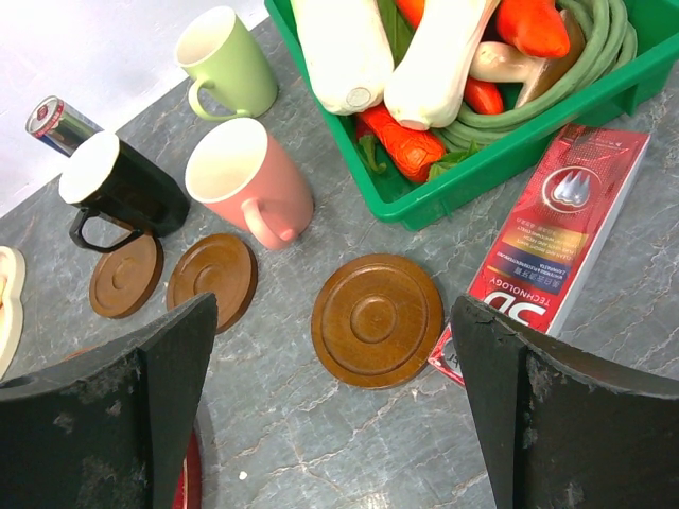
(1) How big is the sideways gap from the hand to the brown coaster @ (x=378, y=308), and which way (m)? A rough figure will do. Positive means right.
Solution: +0.04
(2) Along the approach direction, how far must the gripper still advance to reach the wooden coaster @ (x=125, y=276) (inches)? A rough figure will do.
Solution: 8
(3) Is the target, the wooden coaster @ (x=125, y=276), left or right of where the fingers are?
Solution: left
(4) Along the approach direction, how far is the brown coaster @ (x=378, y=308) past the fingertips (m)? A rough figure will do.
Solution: 0.10
